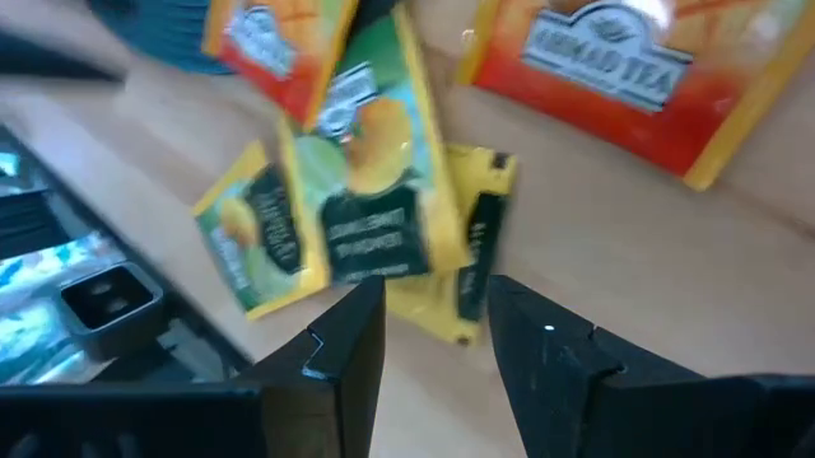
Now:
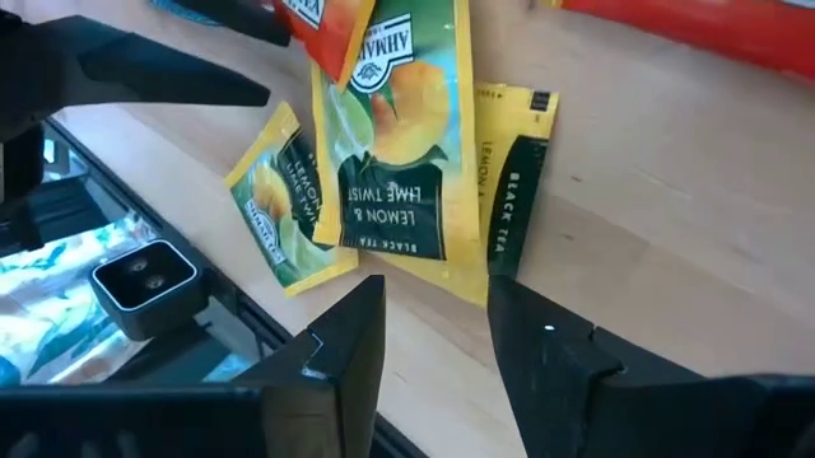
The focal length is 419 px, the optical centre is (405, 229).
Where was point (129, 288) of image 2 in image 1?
[91, 309]
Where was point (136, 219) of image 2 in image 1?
[102, 237]
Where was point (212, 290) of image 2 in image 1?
[173, 314]
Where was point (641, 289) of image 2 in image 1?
hidden
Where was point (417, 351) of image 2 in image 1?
hidden
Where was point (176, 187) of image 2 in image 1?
[144, 212]
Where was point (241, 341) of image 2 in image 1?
[205, 364]
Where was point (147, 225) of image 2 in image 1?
[112, 248]
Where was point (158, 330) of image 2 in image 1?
[120, 351]
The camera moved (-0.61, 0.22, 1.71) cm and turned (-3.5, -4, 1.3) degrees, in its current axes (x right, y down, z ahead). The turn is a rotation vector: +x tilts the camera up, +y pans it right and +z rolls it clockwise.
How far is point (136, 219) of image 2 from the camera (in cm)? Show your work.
Match in image 1: (102, 237)
Lens distortion: small
Without the rotation = (102, 237) rotated by (3.5, 4, -1.3) degrees = (144, 218)
Disparity in x = 144 - 136 = 8 px, too small to triangulate
Estimated depth ≈ 28.5 cm
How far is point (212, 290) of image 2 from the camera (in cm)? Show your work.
Match in image 1: (173, 314)
Lens distortion: small
Without the rotation = (173, 314) rotated by (3.5, 4, -1.3) degrees = (214, 290)
Disparity in x = 214 - 212 = 2 px, too small to triangulate
Estimated depth ≈ 24.6 cm
